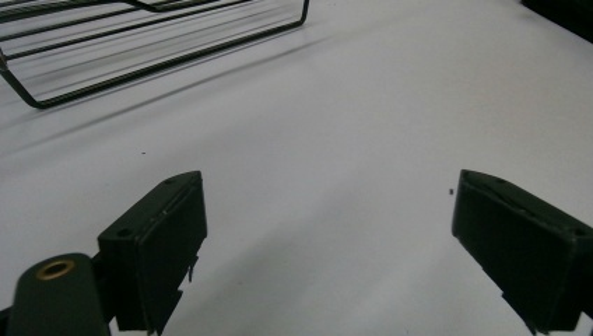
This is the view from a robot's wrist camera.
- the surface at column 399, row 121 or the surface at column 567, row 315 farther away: the surface at column 399, row 121
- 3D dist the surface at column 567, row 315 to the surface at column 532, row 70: 26.2 cm
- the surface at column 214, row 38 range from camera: 23.5 cm
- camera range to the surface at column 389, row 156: 18.2 cm
